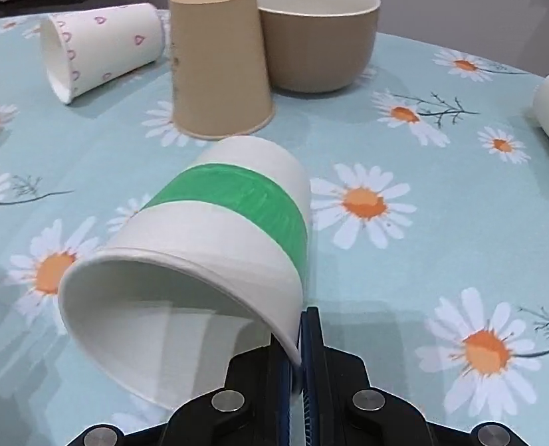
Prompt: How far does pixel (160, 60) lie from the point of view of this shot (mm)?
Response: Approx. 330 millimeters.

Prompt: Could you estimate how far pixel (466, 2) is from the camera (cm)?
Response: Approx. 71.7 centimeters.

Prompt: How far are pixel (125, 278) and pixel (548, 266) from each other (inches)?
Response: Approx. 8.0 inches.

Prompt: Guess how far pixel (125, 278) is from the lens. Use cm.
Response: Approx. 12.8 centimeters.

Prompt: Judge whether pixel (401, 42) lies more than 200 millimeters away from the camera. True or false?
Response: True.

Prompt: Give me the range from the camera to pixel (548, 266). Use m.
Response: Approx. 0.183 meters.

